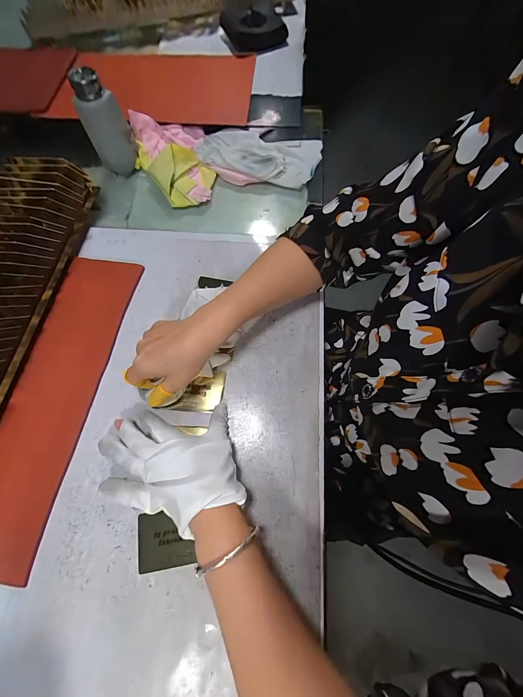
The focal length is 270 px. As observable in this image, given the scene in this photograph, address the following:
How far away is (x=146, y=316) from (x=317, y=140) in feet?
1.447

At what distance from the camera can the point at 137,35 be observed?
0.658 meters

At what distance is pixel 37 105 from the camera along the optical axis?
0.704 metres

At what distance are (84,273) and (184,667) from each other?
1.535 ft

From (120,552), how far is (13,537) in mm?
113

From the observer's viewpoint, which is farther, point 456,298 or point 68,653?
point 68,653

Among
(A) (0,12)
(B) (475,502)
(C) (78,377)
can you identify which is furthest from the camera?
(A) (0,12)

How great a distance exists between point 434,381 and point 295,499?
19.5 centimetres

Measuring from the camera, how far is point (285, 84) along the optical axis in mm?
639

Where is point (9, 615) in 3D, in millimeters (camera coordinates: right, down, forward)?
(-244, 259, 264)

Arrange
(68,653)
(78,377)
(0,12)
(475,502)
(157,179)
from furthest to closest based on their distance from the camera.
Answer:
(0,12) → (157,179) → (78,377) → (68,653) → (475,502)

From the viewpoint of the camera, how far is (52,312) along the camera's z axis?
14.76 inches

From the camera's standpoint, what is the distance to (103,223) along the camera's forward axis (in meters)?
0.451

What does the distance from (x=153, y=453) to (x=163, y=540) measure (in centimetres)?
9.5

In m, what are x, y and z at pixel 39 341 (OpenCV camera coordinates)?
(-0.292, -0.009, 0.359)

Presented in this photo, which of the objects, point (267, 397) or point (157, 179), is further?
point (157, 179)

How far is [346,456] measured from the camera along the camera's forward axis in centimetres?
40.1

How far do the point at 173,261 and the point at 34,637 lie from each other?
0.442m

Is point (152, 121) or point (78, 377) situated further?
point (152, 121)

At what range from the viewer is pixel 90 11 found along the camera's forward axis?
1.903 feet

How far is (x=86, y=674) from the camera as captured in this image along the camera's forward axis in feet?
0.813

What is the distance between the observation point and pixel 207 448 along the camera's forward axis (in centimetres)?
27.4

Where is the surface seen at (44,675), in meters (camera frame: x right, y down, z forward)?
(-0.198, 0.298, 0.248)
